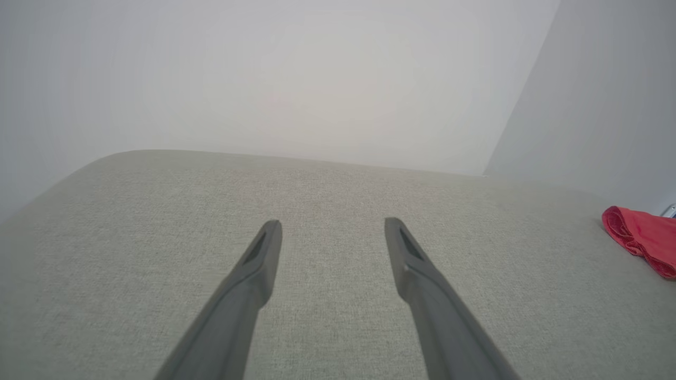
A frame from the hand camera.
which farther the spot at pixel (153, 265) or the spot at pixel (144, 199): the spot at pixel (144, 199)
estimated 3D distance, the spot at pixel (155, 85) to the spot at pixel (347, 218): 59 cm
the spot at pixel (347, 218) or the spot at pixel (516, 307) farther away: the spot at pixel (347, 218)
